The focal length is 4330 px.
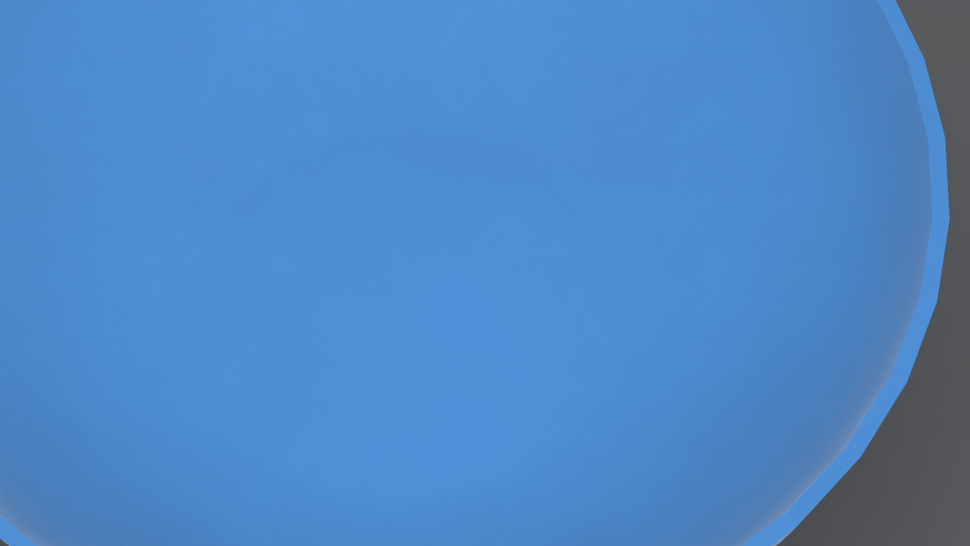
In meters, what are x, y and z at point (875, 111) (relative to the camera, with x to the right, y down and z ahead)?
(0.070, -0.029, 0.772)

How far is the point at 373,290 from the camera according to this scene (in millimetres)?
791

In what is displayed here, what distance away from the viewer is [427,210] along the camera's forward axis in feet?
2.62

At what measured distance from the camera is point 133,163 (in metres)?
0.80

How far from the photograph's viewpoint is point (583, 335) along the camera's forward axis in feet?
2.58

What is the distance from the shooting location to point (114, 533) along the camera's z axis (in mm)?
750

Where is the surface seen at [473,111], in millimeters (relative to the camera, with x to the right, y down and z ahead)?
(-2, -30, 810)

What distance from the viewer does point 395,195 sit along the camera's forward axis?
0.80 meters

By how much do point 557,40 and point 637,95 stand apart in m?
0.02

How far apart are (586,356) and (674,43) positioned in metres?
0.06

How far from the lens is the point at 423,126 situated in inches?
31.85

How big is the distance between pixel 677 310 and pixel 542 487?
0.04m

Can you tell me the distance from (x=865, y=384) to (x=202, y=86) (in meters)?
0.14

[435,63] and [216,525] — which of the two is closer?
[216,525]

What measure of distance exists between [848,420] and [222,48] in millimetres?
148

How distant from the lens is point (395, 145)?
807 millimetres

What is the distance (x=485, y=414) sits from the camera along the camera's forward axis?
0.78m

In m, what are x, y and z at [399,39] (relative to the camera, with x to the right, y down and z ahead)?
(-0.016, -0.044, 0.815)

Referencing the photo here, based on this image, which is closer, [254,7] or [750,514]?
[750,514]

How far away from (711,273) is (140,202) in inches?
4.18

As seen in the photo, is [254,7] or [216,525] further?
[254,7]
